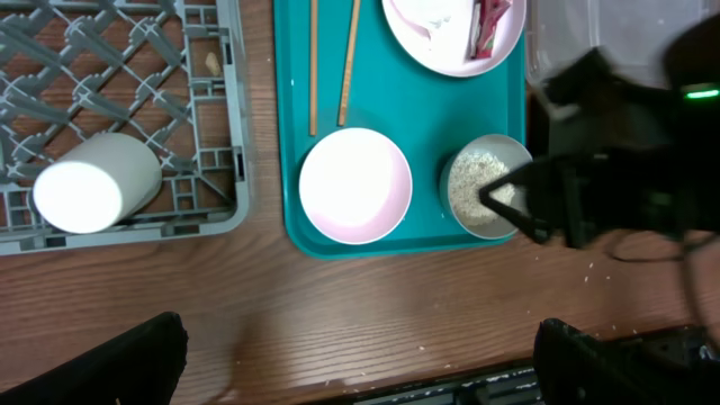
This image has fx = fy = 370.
**distance from fingertips to the pink bowl located at <356, 176> in centimetres?**
31.7

**How far is the white cup in front of your fingers, counting only the direction they point in centimetres?**
17.3

**Work out how far the gripper fingertips are from the teal tray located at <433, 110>. In centimetres, please.**
38.8

**In the photo, does the white cup appear to the left of the hand? True or false?**
True

